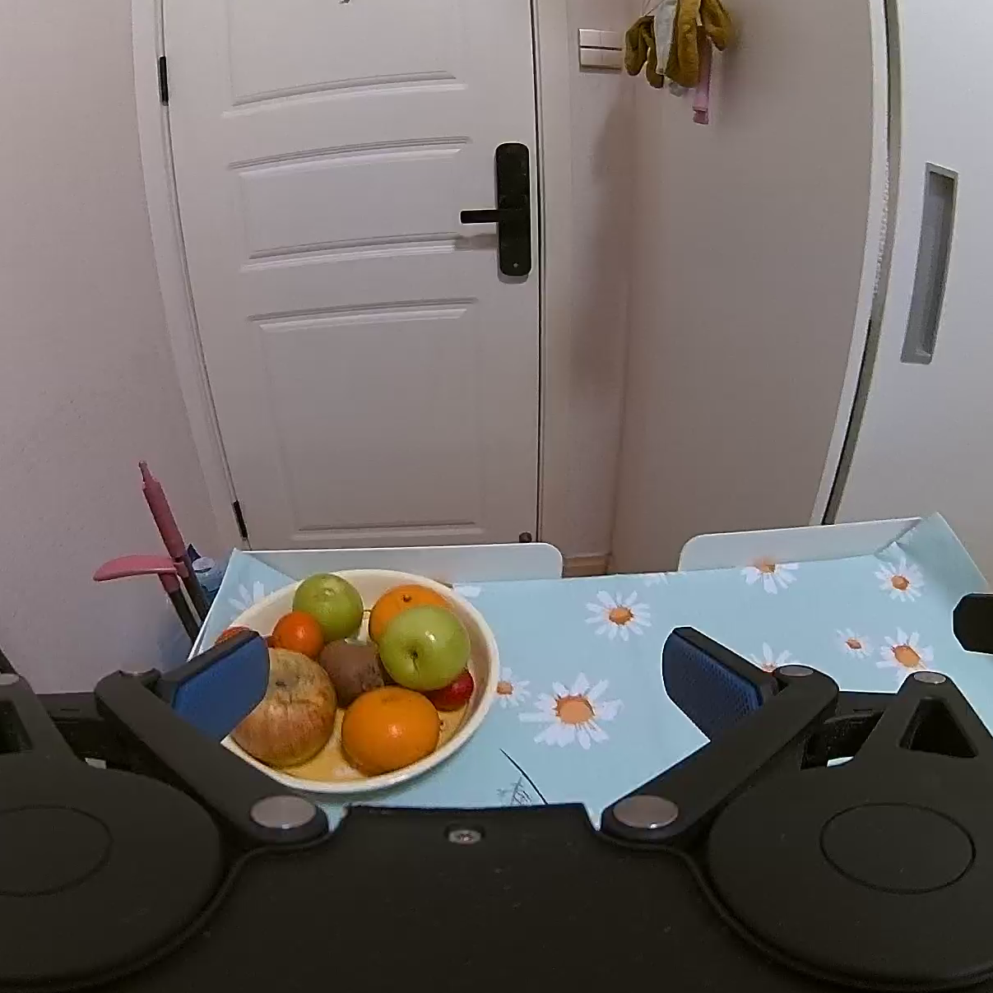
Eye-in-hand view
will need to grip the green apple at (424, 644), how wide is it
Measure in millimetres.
54 millimetres
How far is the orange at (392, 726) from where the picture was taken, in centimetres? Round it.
33 centimetres
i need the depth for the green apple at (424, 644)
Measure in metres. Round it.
0.35 metres
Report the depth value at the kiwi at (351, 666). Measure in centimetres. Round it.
37 centimetres
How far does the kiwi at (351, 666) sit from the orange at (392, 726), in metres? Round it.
0.05 metres
